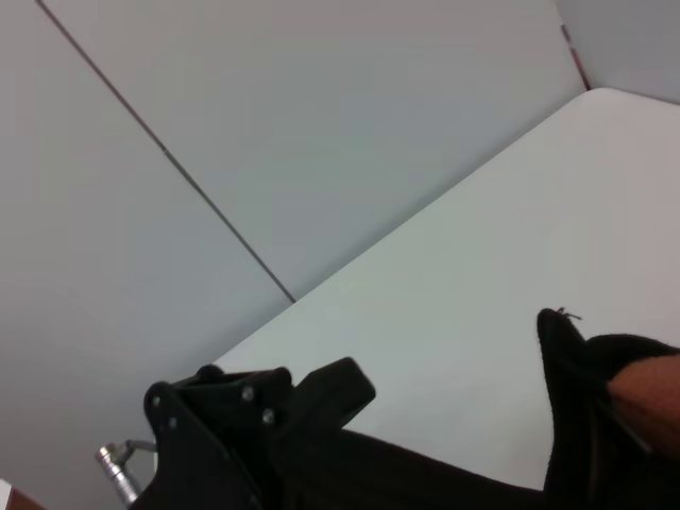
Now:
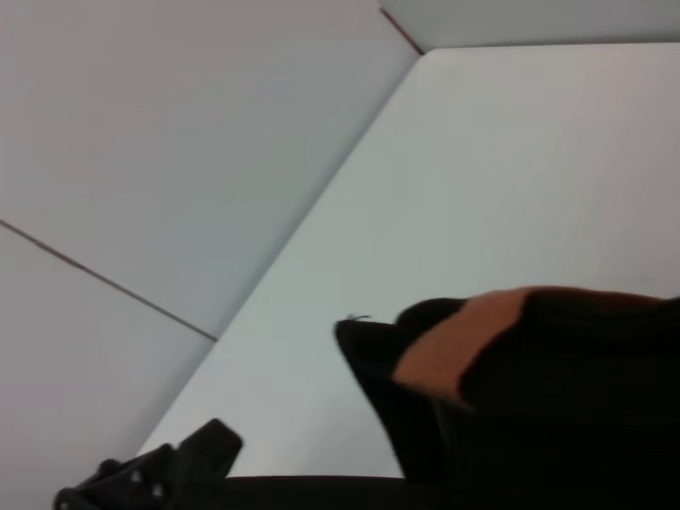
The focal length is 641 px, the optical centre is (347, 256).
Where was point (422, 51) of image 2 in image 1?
[589, 86]
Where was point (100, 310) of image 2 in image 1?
[200, 237]
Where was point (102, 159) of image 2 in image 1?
[251, 95]
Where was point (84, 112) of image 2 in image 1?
[251, 44]
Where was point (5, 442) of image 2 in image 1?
[73, 331]
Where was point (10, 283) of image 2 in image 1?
[129, 184]
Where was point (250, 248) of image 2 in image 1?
[355, 224]
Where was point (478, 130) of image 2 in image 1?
[635, 181]
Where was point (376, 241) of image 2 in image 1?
[490, 259]
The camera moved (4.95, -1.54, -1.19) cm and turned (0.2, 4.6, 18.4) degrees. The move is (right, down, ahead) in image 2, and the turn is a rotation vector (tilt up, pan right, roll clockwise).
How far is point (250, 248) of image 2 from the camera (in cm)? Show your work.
Match in image 1: (355, 224)
Lens distortion: small
Corrected for the turn = (355, 224) rotated by (-0.2, -4.6, -18.4) degrees = (294, 233)
Parallax in x = 294 − 250 = 44 px
Pixels from centre = 294 − 347 = -53 px
Depth = (focal length × move right − pixels from centre × move ahead) ÷ parallax = (641 × 4.95 − (-53) × (-1.19)) ÷ 44 = (3172.95 − 63.07) ÷ 44 = 3109.88 ÷ 44 = 70.7 cm
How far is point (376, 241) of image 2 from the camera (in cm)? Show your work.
Match in image 1: (490, 259)
Lens distortion: small
Corrected for the turn = (490, 259) rotated by (-0.2, -4.6, -18.4) degrees = (432, 225)
Parallax in x = 432 − 376 = 56 px
Pixels from centre = 432 − 347 = 85 px
Depth = (focal length × move right − pixels from centre × move ahead) ÷ parallax = (641 × 4.95 − 85 × (-1.19)) ÷ 56 = (3172.95 − (-101.15)) ÷ 56 = 3274.1 ÷ 56 = 58.5 cm
